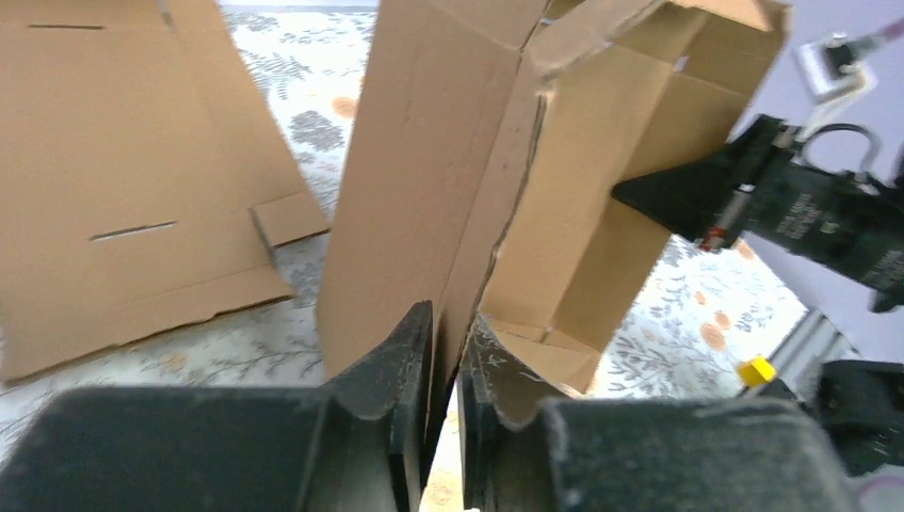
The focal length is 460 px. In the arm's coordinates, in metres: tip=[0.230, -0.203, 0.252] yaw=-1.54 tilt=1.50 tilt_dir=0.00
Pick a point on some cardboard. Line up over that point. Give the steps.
Cardboard: pixel (151, 184)
Where the gripper would land: (328, 466)
Gap right in the image: about -0.187 m
Gap up in the image: about 0.213 m
Image right, in the arm's axes = (cos(yaw), sin(yaw)) = (cos(-1.54), sin(-1.54)) = (0.031, -1.000)
Image up, in the arm's axes = (-sin(yaw), cos(yaw)) = (1.000, 0.031)
Move = gap right * image right + gap up * image up = -0.187 * (0.031, -1.000) + 0.213 * (1.000, 0.031) = (0.207, 0.194) m
Goal = tip + move = (0.230, -0.203) + (0.207, 0.194) = (0.437, -0.009) m
Distance to move = sqrt(0.207^2 + 0.194^2) = 0.284 m
Lined up already (within 0.02 m)? 0.284 >= 0.02, so no
